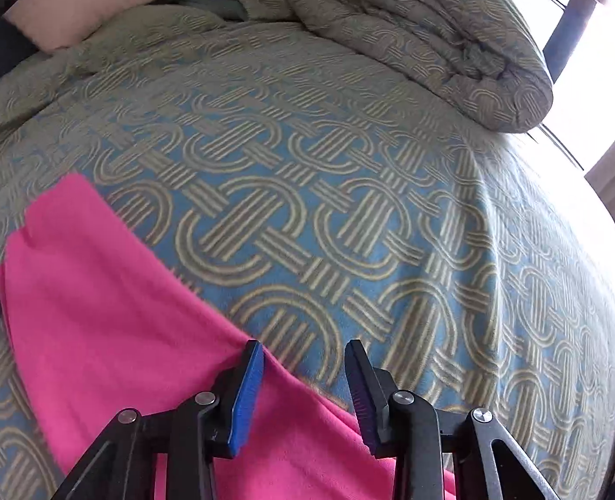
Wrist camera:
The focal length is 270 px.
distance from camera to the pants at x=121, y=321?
10.8 centimetres.
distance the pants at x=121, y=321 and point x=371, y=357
13.2 centimetres.
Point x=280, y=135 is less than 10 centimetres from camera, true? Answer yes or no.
No.
